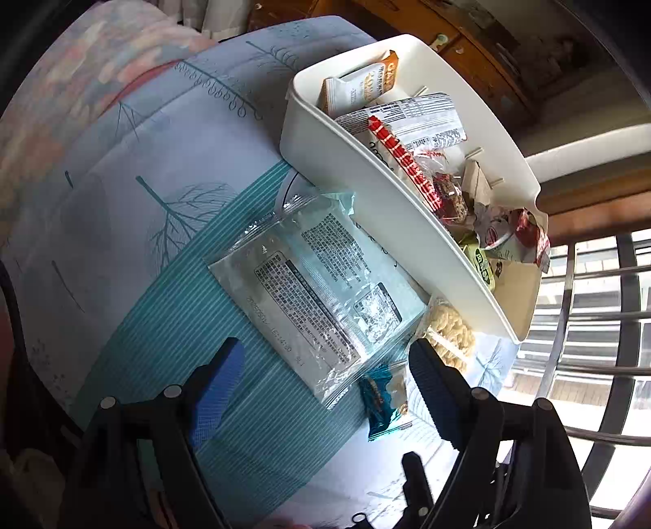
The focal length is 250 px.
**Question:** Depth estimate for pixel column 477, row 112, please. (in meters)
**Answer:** 0.231 m

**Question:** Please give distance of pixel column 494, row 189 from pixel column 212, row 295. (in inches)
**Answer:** 16.0 in

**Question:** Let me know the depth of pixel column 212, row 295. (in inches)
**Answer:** 7.2 in

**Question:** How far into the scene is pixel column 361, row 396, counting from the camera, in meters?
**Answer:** 0.218 m

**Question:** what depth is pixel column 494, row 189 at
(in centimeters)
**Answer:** 30.9 cm

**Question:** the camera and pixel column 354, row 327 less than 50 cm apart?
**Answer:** Yep

